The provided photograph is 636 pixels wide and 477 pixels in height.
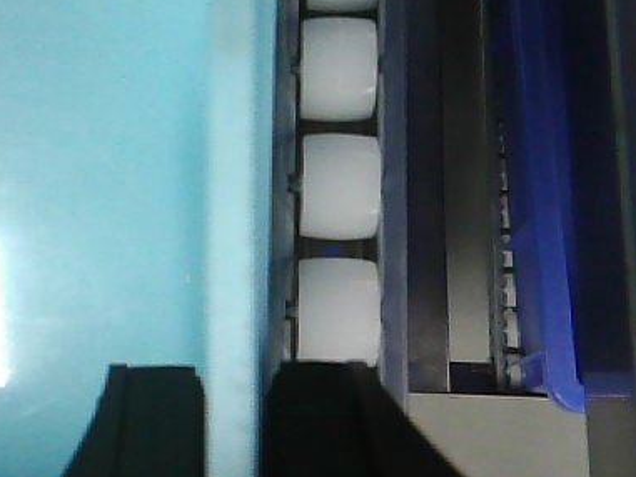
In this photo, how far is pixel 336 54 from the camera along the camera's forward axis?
25.0 centimetres

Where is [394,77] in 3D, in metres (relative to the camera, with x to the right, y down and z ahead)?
(0.023, -0.048, 0.248)

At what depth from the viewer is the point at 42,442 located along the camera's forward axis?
227 millimetres

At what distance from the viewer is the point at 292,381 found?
4.41 inches

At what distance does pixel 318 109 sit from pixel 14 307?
0.345ft

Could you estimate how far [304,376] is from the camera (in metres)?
0.11

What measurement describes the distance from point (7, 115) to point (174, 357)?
79 millimetres

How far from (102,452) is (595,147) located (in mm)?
187

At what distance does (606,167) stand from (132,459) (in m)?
0.18

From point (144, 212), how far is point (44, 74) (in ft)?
0.15

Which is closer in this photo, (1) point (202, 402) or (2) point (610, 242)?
(1) point (202, 402)

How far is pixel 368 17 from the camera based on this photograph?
25.3 cm

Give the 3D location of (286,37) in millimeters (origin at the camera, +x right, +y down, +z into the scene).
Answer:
(-9, -61, 247)

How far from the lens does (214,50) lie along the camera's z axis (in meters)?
0.15

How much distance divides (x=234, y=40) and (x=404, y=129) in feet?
0.36

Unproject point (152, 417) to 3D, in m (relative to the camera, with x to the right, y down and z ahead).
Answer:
(-0.020, 0.022, 0.100)

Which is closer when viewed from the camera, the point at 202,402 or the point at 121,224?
the point at 202,402

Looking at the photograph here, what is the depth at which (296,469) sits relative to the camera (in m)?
0.10

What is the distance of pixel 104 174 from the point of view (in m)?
0.22

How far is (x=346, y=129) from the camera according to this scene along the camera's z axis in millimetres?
250

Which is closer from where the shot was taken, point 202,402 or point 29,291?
point 202,402
